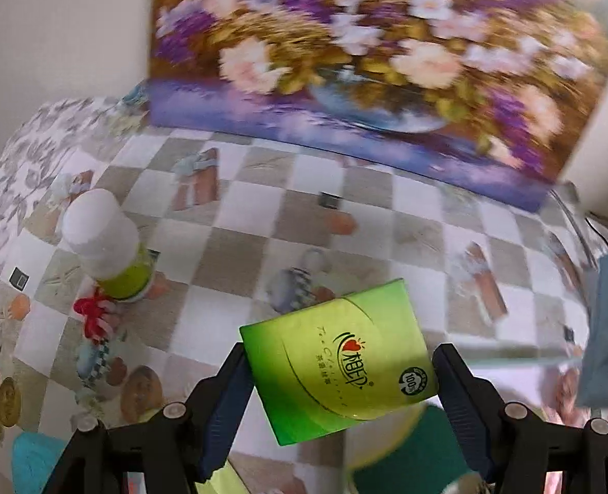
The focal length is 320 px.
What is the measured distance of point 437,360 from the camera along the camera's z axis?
0.325 ft

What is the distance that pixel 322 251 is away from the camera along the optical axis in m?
0.313

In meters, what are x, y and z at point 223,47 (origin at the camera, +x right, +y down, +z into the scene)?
(-0.105, -0.243, 0.322)

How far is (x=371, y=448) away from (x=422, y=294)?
15.6 centimetres

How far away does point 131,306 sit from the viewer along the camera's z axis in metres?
0.265

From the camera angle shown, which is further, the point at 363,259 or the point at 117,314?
the point at 363,259

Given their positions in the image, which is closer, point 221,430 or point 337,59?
point 221,430

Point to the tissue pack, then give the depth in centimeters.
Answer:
(341,367), 10.3 centimeters

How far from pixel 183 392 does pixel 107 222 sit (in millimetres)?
147

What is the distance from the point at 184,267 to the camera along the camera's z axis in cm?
29.2

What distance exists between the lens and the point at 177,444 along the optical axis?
0.064 meters

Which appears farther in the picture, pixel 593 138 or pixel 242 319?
pixel 593 138

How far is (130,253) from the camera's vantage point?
0.227m

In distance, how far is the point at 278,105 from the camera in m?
0.366

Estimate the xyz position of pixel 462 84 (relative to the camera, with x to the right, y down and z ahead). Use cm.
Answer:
(17.7, -19.4, 30.0)

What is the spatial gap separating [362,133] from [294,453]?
1.160ft

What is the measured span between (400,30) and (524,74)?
0.158m

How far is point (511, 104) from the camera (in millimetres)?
296
